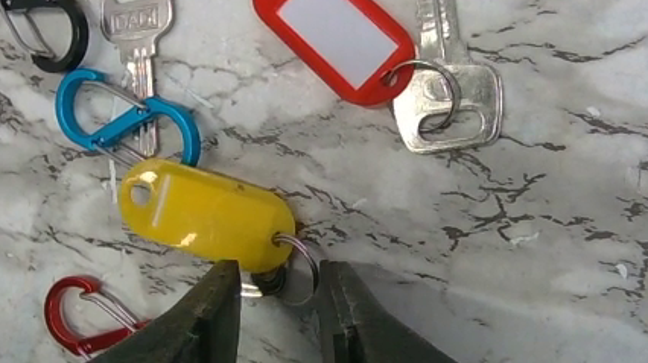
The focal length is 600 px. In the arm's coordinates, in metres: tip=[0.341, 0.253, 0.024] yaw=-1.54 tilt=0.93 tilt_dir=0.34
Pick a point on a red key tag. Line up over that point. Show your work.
Red key tag: at (343, 35)
Spot straight below the gripper: (289, 268)
Offset right in the image: about 0.016 m
Offset up in the image: about 0.058 m
Image right, in the arm's axes = (cos(yaw), sin(yaw)) = (cos(-1.54), sin(-1.54)) = (0.031, -1.000)
Image up, in the arm's axes = (-sin(yaw), cos(yaw)) = (1.000, 0.031)
Move = offset right * image right + offset up * image up = 0.016 * (0.031, -1.000) + 0.058 * (1.000, 0.031) = (0.058, -0.014) m
Goal = tip + move = (0.341, 0.253) + (0.058, -0.014) = (0.399, 0.239) m
Distance to move = sqrt(0.058^2 + (-0.014)^2) = 0.060 m
Lined up to begin with (within 0.02 m)? 0.060 >= 0.02, so no
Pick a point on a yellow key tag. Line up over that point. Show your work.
Yellow key tag: at (207, 214)
Spot straight below the gripper: (289, 268)
Offset right in the image: about -0.018 m
Offset up in the image: about 0.015 m
Image right, in the arm's axes = (cos(yaw), sin(yaw)) = (cos(-1.54), sin(-1.54)) = (0.031, -1.000)
Image up, in the arm's axes = (-sin(yaw), cos(yaw)) = (1.000, 0.031)
Move = offset right * image right + offset up * image up = -0.018 * (0.031, -1.000) + 0.015 * (1.000, 0.031) = (0.014, 0.018) m
Goal = tip + move = (0.341, 0.253) + (0.014, 0.018) = (0.355, 0.271) m
Distance to move = sqrt(0.014^2 + 0.018^2) = 0.023 m
Lined up to begin with (within 0.02 m)? 0.023 >= 0.02, so no
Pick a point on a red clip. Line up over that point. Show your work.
Red clip: at (76, 344)
Spot straight below the gripper: (289, 268)
Offset right in the image: about -0.068 m
Offset up in the image: about -0.025 m
Image right, in the arm's axes = (cos(yaw), sin(yaw)) = (cos(-1.54), sin(-1.54)) = (0.031, -1.000)
Image up, in the arm's axes = (-sin(yaw), cos(yaw)) = (1.000, 0.031)
Move = offset right * image right + offset up * image up = -0.068 * (0.031, -1.000) + (-0.025) * (1.000, 0.031) = (-0.027, 0.067) m
Goal = tip + move = (0.341, 0.253) + (-0.027, 0.067) = (0.314, 0.320) m
Distance to move = sqrt((-0.027)^2 + 0.067^2) = 0.072 m
Lined up to begin with (within 0.02 m)? 0.072 >= 0.02, so no
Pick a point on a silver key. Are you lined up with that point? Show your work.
Silver key: at (428, 97)
Spot straight below the gripper: (289, 268)
Offset right in the image: about 0.036 m
Offset up in the image: about 0.042 m
Image right, in the arm's axes = (cos(yaw), sin(yaw)) = (cos(-1.54), sin(-1.54)) = (0.031, -1.000)
Image up, in the arm's axes = (-sin(yaw), cos(yaw)) = (1.000, 0.031)
Move = offset right * image right + offset up * image up = 0.036 * (0.031, -1.000) + 0.042 * (1.000, 0.031) = (0.043, -0.035) m
Goal = tip + move = (0.341, 0.253) + (0.043, -0.035) = (0.384, 0.218) m
Distance to move = sqrt(0.043^2 + (-0.035)^2) = 0.055 m
Lined up (within 0.02 m)? 0.055 >= 0.02, so no
